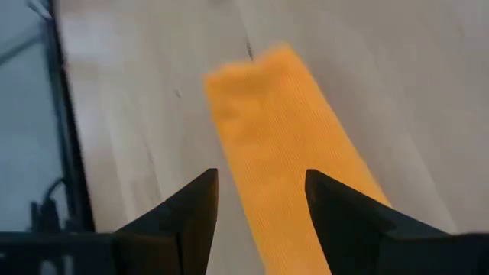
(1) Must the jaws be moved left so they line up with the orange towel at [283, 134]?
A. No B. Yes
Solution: A
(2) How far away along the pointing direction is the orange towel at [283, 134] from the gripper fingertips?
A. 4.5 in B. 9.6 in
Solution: A
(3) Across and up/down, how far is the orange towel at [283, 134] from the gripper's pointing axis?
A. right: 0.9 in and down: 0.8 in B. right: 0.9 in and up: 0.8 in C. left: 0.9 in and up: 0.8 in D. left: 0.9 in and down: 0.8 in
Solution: A
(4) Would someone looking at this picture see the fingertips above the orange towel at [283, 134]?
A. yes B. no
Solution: B
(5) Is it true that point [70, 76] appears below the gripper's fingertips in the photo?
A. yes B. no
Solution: B
